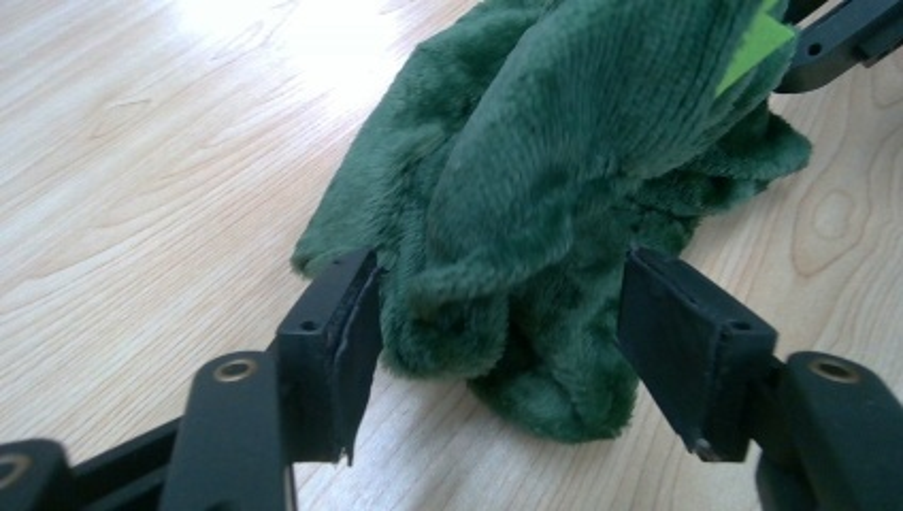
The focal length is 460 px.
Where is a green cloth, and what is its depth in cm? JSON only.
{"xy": [552, 147], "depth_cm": 10.2}
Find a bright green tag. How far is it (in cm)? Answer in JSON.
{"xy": [769, 35], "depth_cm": 9.6}
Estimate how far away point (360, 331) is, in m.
0.085
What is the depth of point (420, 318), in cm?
9.8
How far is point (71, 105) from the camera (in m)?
0.230
